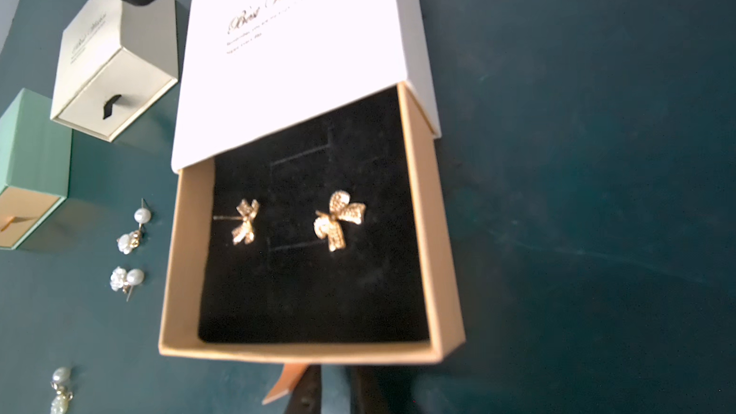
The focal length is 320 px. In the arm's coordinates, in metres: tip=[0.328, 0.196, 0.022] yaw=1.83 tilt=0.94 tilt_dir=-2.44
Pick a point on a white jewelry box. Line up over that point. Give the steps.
White jewelry box: at (298, 41)
Spot straight below the gripper: (345, 375)
Error right in the image ≈ 0.005 m (measured in the arm's xy plane; from this camera angle, the point appears left of the landing spot)
Error up in the image ≈ 0.097 m
Image right, in the arm's axes = (cos(yaw), sin(yaw)) = (cos(1.83), sin(1.83)) = (-0.256, 0.967)
Image up, in the arm's axes = (-sin(yaw), cos(yaw)) = (-0.967, -0.256)
Move = error right · image right + error up · image up = 0.005 · (-0.256, 0.967) + 0.097 · (-0.967, -0.256) = (-0.095, -0.020) m
Target = tip + move = (0.328, 0.196) + (-0.095, -0.020) = (0.233, 0.176) m
Distance to move = √((-0.095)² + (-0.020)²) = 0.097 m
Lined up before moving (within 0.02 m)? 0.097 ≥ 0.02, so no
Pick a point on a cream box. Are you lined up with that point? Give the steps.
Cream box: at (111, 66)
Spot straight below the gripper: (345, 375)
Error right in the image ≈ -0.135 m
Error up in the image ≈ 0.150 m
Image right, in the arm's axes = (cos(yaw), sin(yaw)) = (cos(1.83), sin(1.83)) = (-0.256, 0.967)
Image up, in the arm's axes = (-sin(yaw), cos(yaw)) = (-0.967, -0.256)
Move = error right · image right + error up · image up = -0.135 · (-0.256, 0.967) + 0.150 · (-0.967, -0.256) = (-0.110, -0.169) m
Target = tip + move = (0.328, 0.196) + (-0.110, -0.169) = (0.218, 0.027) m
Distance to move = √((-0.110)² + (-0.169)²) = 0.202 m
Lined up (within 0.02 m)? 0.202 ≥ 0.02, so no
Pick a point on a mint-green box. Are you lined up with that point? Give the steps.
Mint-green box: at (13, 164)
Spot straight below the gripper: (345, 375)
Error right in the image ≈ -0.254 m
Error up in the image ≈ 0.117 m
Image right, in the arm's axes = (cos(yaw), sin(yaw)) = (cos(1.83), sin(1.83)) = (-0.256, 0.967)
Image up, in the arm's axes = (-sin(yaw), cos(yaw)) = (-0.967, -0.256)
Move = error right · image right + error up · image up = -0.254 · (-0.256, 0.967) + 0.117 · (-0.967, -0.256) = (-0.048, -0.276) m
Target = tip + move = (0.328, 0.196) + (-0.048, -0.276) = (0.280, -0.080) m
Distance to move = √((-0.048)² + (-0.276)²) = 0.280 m
Lined up (within 0.02 m)? 0.280 ≥ 0.02, so no
